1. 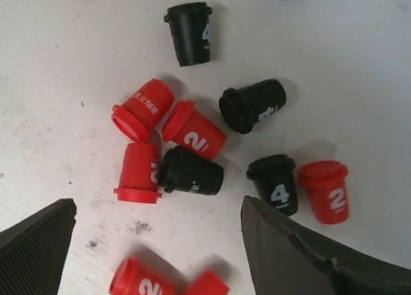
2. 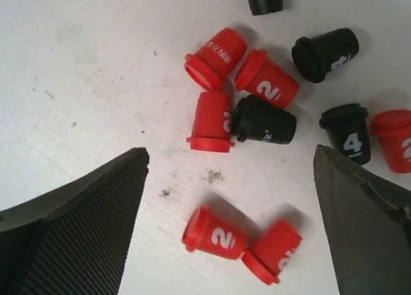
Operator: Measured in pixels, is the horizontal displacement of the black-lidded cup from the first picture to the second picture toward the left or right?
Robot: right
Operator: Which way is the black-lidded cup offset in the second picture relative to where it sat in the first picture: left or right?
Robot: right
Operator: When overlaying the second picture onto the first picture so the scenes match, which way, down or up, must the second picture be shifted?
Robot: down
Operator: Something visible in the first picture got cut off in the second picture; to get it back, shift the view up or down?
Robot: up
